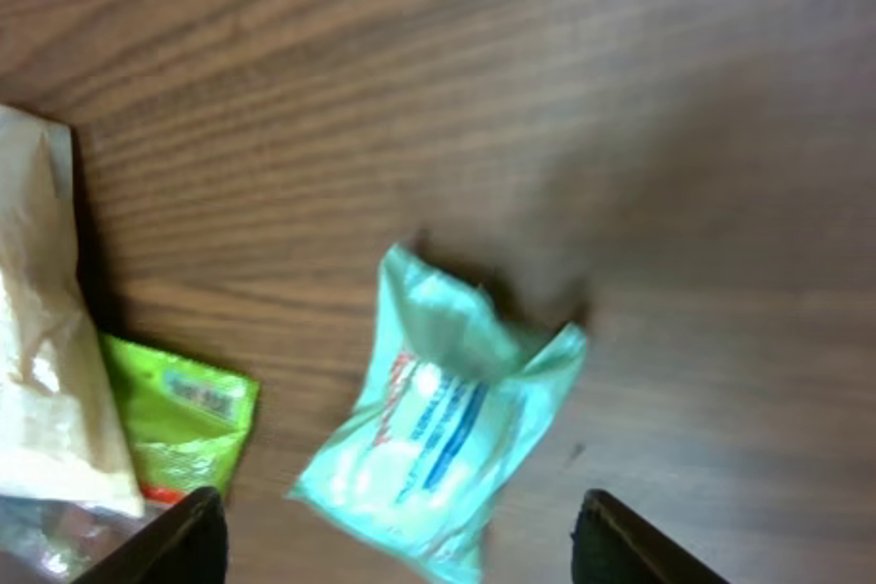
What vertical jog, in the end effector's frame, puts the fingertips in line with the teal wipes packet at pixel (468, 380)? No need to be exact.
The up/down move of the end effector in its own frame that lines it up with the teal wipes packet at pixel (468, 380) is 39 mm down.
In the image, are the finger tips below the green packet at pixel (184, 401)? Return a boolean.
True.
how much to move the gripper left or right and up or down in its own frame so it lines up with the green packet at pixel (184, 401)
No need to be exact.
The in-plane displacement from the gripper axis to the green packet at pixel (184, 401) amounts to 101 mm to the left and 95 mm down.
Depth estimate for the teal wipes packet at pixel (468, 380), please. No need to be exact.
It's roughly 204 mm from the lens.
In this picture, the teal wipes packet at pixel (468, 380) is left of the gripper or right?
For the teal wipes packet at pixel (468, 380), it's right.
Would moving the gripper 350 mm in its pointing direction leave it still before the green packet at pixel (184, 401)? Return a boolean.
False
